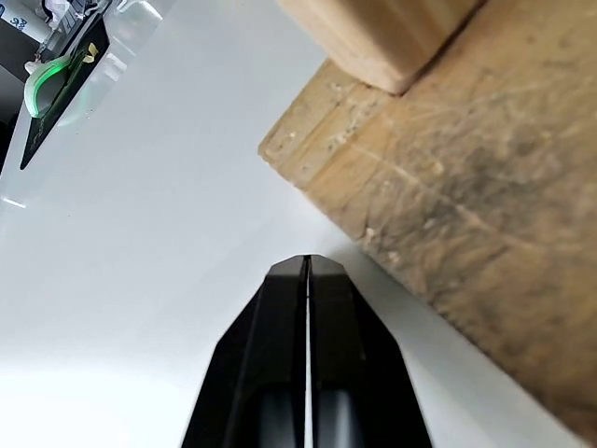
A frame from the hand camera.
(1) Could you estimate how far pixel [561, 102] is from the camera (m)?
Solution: 0.066 m.
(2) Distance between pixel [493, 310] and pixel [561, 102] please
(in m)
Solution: 0.052 m.
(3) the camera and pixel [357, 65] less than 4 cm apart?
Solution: No.
